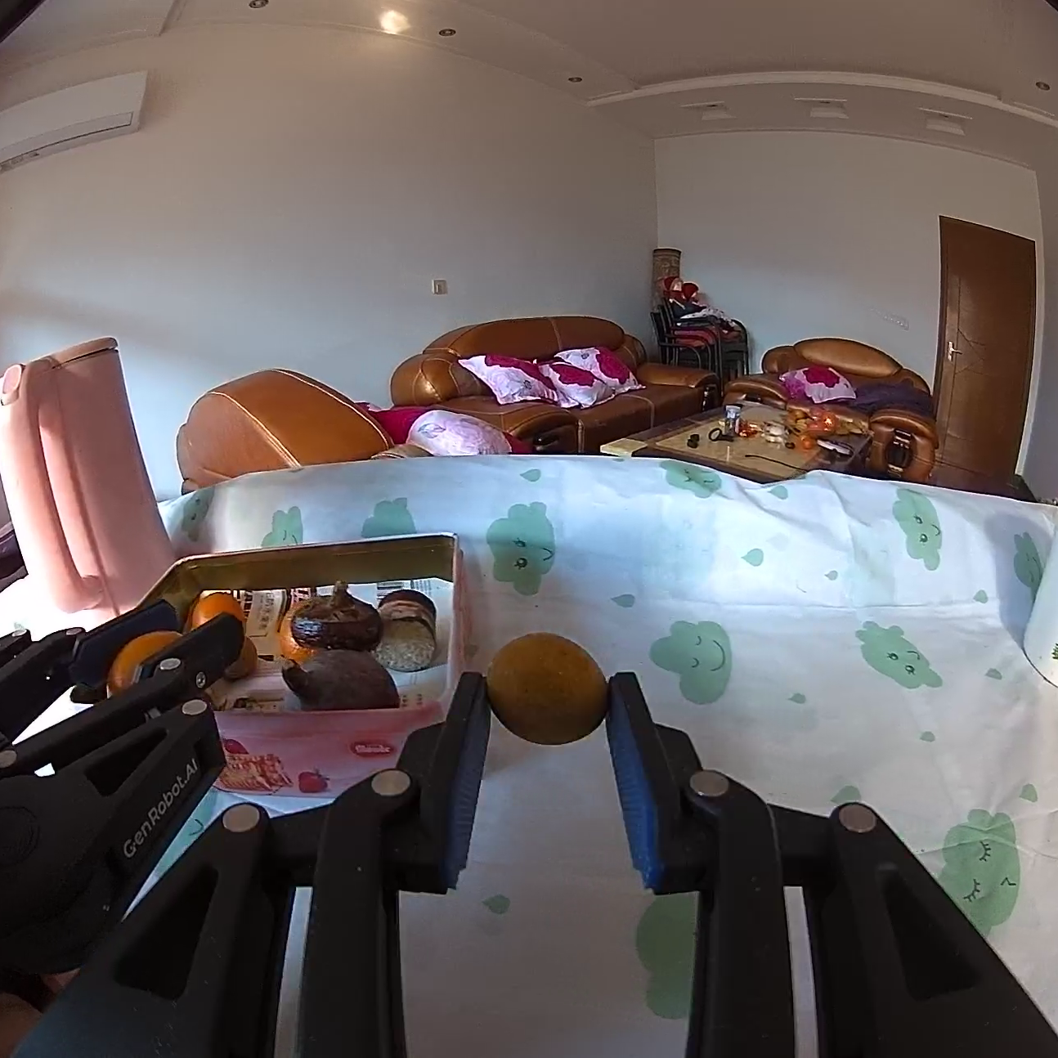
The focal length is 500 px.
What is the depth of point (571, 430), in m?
2.323
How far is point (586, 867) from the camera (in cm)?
15.4
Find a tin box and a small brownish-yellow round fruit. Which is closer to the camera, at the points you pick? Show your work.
Tin box: pixel (342, 744), depth: about 16.6 cm
Small brownish-yellow round fruit: pixel (547, 691), depth: about 11.1 cm
Depths: 11.1 < 16.6
Closer to the camera: small brownish-yellow round fruit
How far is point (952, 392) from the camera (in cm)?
291.6
